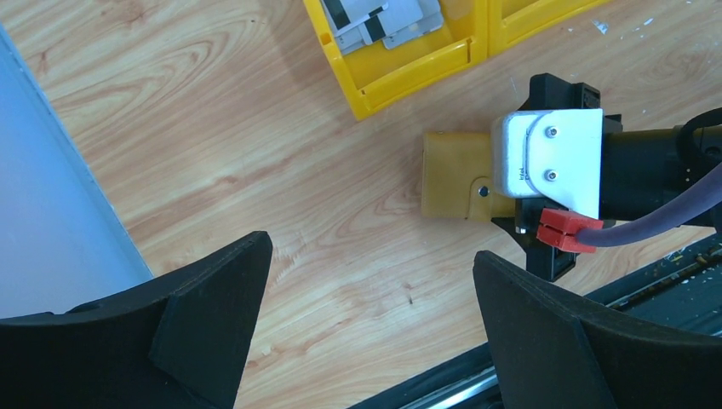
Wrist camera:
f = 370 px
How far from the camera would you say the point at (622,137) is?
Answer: 21.7 cm
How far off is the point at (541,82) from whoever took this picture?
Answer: 21.2 cm
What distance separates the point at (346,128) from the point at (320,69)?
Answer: 5.7 cm
